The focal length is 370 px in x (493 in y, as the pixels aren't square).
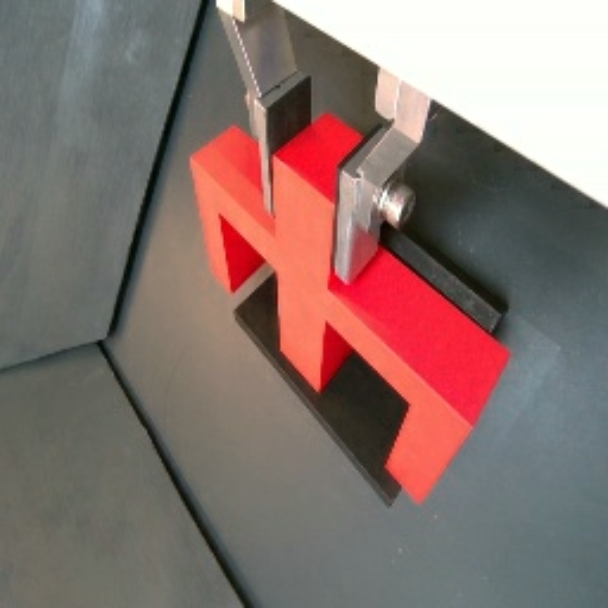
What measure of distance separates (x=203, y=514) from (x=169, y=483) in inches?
1.40

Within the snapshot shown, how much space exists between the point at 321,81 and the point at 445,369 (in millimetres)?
162

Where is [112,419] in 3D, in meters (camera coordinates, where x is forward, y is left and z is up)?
(0.337, 0.169, -0.079)

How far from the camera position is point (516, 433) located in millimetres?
179

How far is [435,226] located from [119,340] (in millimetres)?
302

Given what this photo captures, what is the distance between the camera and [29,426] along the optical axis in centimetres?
33.6

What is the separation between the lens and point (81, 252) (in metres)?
0.328

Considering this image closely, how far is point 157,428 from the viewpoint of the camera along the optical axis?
332mm

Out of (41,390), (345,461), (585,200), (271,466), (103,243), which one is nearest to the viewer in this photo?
(585,200)

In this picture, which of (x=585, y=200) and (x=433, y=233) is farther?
(x=433, y=233)

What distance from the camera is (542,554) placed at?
0.174 meters

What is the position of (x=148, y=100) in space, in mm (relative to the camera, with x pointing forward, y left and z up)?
(293, 119, 121)

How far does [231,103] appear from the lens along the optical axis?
0.894ft

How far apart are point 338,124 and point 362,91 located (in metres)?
0.087

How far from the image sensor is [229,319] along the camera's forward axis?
0.918ft

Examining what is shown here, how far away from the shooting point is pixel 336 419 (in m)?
0.194

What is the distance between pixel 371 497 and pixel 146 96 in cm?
27.7

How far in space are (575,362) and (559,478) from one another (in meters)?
0.041

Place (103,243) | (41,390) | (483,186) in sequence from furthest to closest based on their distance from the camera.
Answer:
(41,390) → (103,243) → (483,186)

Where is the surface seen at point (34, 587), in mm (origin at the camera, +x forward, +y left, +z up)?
(279, 199, -162)

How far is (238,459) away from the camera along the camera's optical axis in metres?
0.279

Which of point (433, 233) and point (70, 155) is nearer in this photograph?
point (433, 233)
